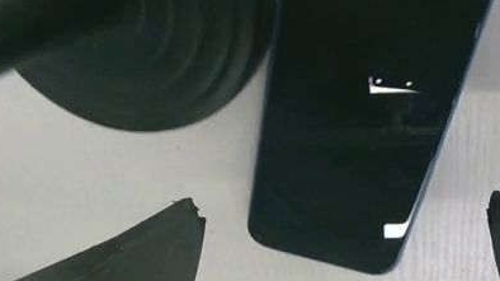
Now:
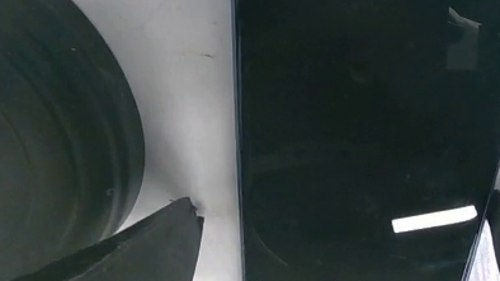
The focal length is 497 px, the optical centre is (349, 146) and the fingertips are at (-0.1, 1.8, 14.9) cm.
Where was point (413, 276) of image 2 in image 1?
[382, 189]
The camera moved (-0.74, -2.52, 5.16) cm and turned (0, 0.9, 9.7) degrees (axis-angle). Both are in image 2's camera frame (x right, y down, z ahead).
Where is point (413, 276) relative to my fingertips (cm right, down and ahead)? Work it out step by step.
In image 1: (382, 189)
Lens distortion: small
With the camera's turn undone = (382, 189) rotated by (0, -0.9, -9.7) degrees = (381, 183)
Parallax in y = 183 - 276 = -93 px
Pixels from centre = 183 - 146 = 37 px
Depth = (focal length * move down - pixels from centre * move ahead) / parallax = (497 * (-2.52) - 37 * 5.16) / (-93) = (-1252.44 - 190.92) / (-93) = -1443.36 / (-93) = 15.5 cm
Right of the camera = (x - centre x) * depth / focal length = (413 - 349) * 15.5 / 497 = 2.0 cm
Down from the camera = (y - centre y) * depth / focal length = (276 - 146) * 15.5 / 497 = 4.1 cm
Offset = (right, down, depth) - fingertips = (2.0, 4.1, 15.5) - (-0.1, 1.8, 14.9) = (2.1, 2.3, 0.6) cm
Would the fingertips close on that exact spot? no
